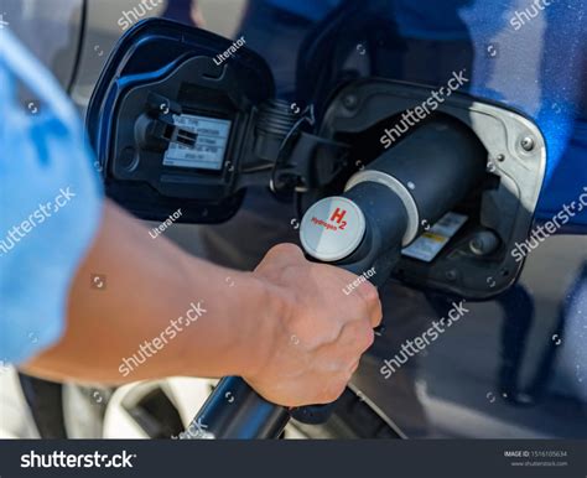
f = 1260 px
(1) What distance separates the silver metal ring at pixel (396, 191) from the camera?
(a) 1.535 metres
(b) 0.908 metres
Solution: b
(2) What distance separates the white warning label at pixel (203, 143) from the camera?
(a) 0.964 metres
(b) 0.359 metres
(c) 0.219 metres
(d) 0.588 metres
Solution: a
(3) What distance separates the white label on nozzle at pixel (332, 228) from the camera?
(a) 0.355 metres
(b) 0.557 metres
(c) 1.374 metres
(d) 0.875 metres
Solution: d
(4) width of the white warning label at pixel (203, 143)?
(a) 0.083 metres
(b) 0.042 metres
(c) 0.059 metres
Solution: c
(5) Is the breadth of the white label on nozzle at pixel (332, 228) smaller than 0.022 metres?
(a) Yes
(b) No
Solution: b
